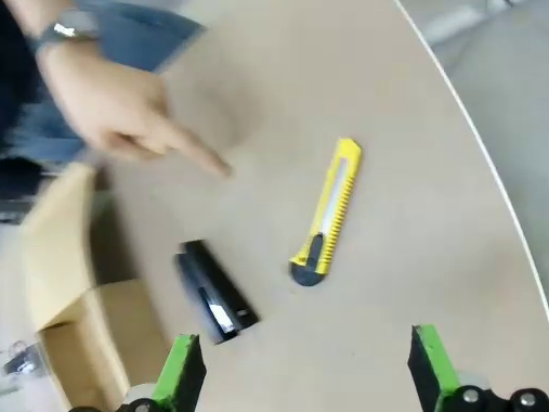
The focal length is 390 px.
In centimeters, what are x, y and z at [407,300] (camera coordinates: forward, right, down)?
(33.0, 12.0, 8.5)

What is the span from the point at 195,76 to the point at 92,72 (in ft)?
0.599

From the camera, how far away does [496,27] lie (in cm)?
94.1

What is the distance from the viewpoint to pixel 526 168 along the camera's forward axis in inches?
36.24

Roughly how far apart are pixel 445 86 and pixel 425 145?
0.057 metres

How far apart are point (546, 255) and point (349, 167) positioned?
0.880 m

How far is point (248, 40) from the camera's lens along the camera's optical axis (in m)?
0.422

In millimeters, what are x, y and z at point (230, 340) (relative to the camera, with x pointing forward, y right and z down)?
(439, -53, 158)

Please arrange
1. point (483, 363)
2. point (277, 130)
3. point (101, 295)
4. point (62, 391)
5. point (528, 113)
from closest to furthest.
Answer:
point (483, 363) → point (277, 130) → point (101, 295) → point (62, 391) → point (528, 113)

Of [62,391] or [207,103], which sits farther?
[62,391]

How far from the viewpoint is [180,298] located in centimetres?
48.0

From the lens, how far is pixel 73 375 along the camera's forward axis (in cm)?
56.8

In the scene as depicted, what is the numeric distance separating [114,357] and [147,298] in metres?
0.100

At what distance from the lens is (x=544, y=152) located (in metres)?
0.891

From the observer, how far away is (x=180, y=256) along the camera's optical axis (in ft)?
1.451

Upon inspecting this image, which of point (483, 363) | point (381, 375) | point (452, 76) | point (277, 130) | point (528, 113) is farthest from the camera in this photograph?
point (452, 76)

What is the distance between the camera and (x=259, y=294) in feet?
1.360

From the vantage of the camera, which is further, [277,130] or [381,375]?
[277,130]

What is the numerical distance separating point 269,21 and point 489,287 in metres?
0.354

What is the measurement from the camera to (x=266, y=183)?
0.409 meters

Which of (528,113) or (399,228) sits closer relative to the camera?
(399,228)

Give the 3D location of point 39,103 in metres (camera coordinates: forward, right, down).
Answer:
(0.558, -0.393, -0.175)

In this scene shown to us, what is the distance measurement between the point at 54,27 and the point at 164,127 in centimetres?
14.9
